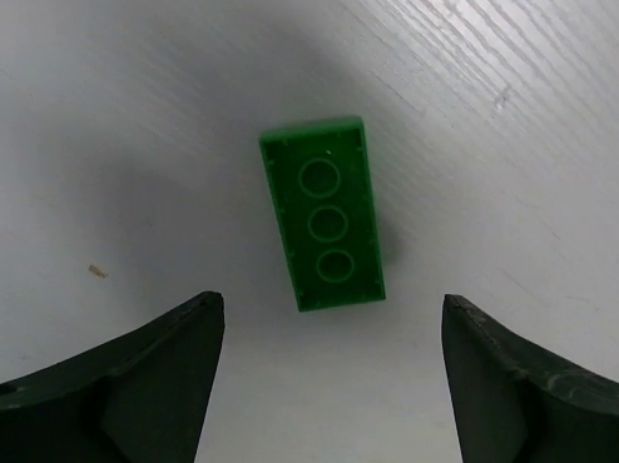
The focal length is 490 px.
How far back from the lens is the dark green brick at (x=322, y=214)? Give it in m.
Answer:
About 0.160 metres
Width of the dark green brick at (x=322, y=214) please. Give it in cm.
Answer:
About 3.1 centimetres
